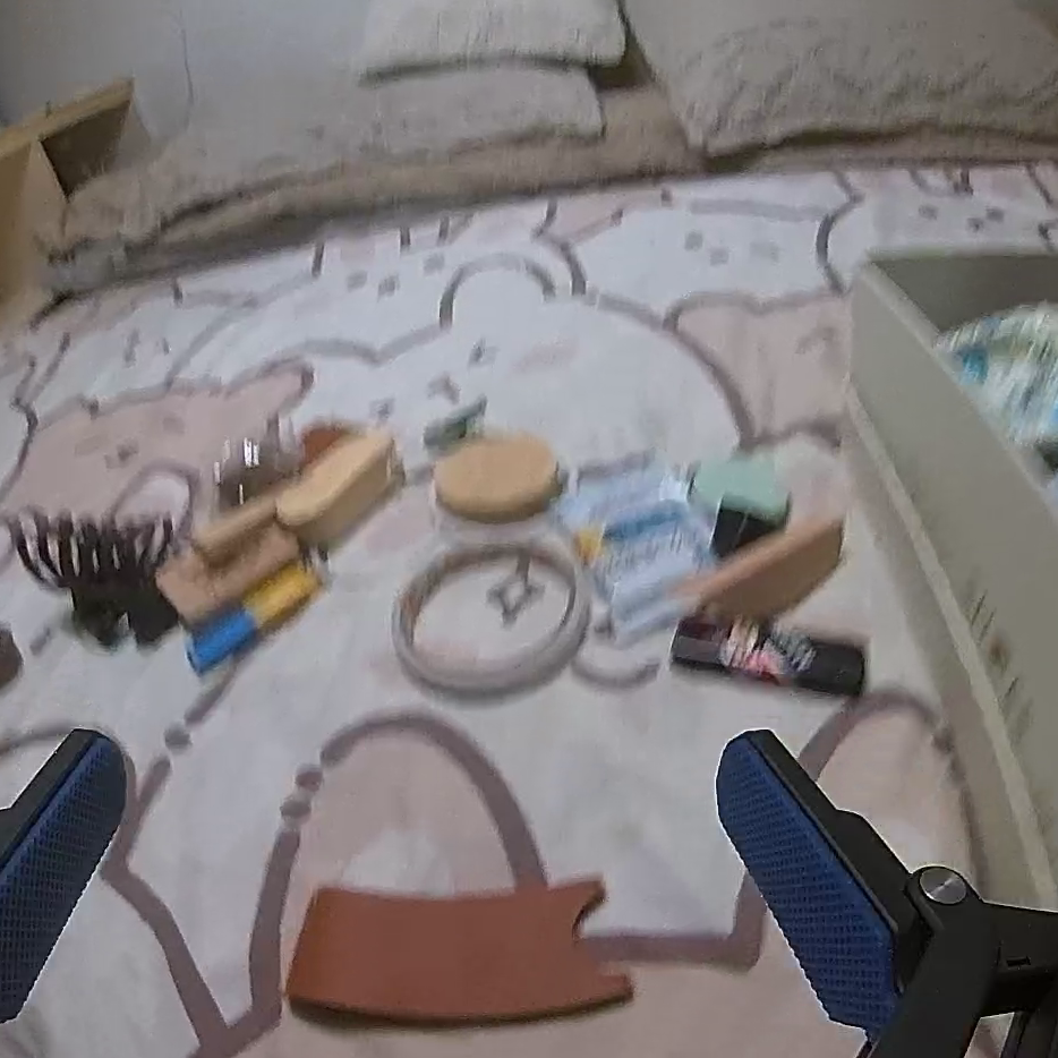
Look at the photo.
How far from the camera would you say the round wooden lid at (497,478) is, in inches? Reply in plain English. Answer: Relative to the camera, the round wooden lid at (497,478) sits at a depth of 14.2 in.
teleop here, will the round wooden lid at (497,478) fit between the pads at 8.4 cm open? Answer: yes
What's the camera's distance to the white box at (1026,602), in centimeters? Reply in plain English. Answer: The camera is separated from the white box at (1026,602) by 14.6 cm.
